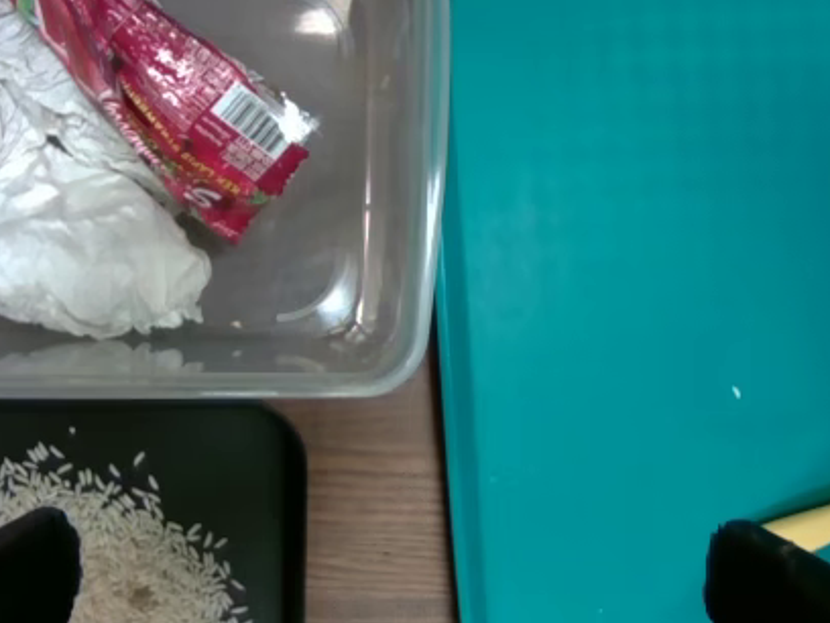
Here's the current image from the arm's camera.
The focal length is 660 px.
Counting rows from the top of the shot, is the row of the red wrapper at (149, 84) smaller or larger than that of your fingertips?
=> smaller
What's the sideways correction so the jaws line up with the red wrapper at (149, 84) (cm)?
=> left 9.0
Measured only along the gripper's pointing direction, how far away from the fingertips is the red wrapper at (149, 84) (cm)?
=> 18.4
